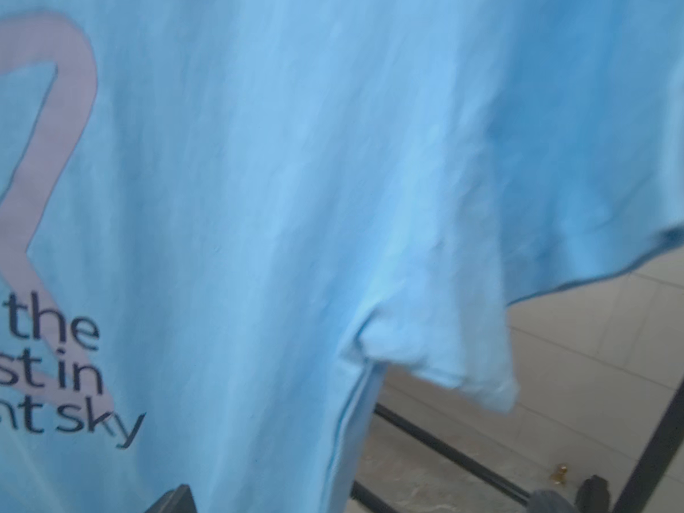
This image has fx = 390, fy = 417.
> Where along the depth axis is the spot at pixel (155, 210), counting from the camera, in cm? Digits only.
15.3
> I want to know how far the spot at pixel (75, 148) is from the camera. I need it in cm. Digits only.
15.2
> Between the spot at pixel (315, 22) and the spot at pixel (23, 221), which is at greater depth?
spot at pixel (23, 221)
> Looking at this photo, what's the depth of the spot at pixel (134, 255), in cm? Digits only.
15.9
> For this image, is the camera closer to the spot at pixel (405, 450) or not, when compared with the spot at pixel (80, 129)?
no
